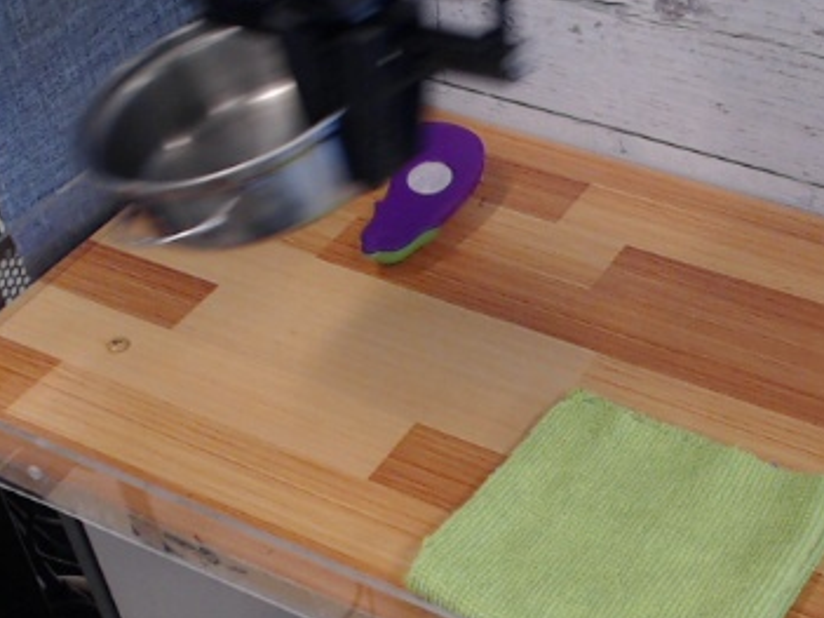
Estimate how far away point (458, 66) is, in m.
0.39
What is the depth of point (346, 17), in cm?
39.8
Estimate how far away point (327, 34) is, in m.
0.40
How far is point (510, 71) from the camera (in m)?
0.39
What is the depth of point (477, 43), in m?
0.39
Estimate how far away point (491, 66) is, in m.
0.38
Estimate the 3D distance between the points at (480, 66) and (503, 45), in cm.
0.8
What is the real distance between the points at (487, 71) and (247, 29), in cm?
7.7
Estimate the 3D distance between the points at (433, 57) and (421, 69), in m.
0.006
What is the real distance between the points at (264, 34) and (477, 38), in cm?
6.6
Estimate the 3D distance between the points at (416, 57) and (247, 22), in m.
0.06
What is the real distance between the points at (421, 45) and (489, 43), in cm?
2.0
